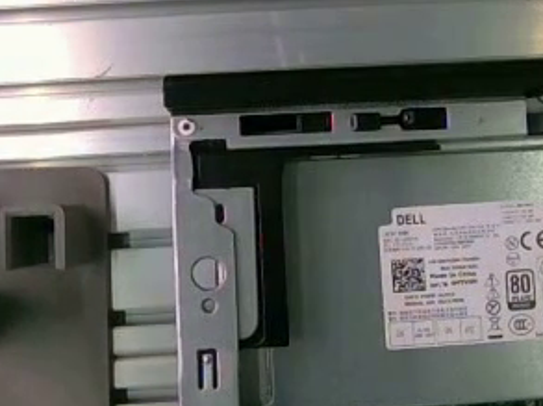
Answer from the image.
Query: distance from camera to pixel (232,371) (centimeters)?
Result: The camera is 20.7 cm from pixel (232,371).
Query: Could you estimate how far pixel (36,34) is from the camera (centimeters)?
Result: It's 38.0 cm away.
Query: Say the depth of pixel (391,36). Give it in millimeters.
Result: I'd say 381 mm.
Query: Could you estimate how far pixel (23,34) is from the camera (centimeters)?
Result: 38.0 cm or so.
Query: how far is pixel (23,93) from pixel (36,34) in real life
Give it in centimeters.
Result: It comes to 3.2 cm.
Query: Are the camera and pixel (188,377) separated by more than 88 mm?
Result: yes
